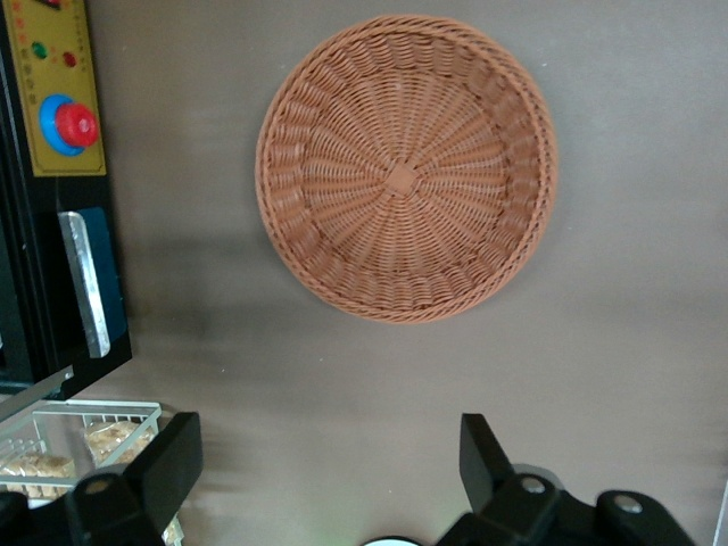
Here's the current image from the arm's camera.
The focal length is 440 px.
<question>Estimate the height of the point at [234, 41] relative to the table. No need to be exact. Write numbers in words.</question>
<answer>zero centimetres</answer>
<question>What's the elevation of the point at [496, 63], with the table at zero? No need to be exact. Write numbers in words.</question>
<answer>six centimetres</answer>
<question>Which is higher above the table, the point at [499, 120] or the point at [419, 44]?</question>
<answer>the point at [419, 44]</answer>
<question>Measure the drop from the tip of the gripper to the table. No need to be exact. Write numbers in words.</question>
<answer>thirty-six centimetres</answer>
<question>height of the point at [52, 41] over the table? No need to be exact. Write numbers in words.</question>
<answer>seven centimetres</answer>
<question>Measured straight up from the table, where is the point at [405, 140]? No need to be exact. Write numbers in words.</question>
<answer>two centimetres</answer>
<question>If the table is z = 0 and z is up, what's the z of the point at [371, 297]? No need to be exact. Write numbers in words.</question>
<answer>four centimetres</answer>
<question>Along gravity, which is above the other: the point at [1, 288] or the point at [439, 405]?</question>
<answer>the point at [1, 288]</answer>
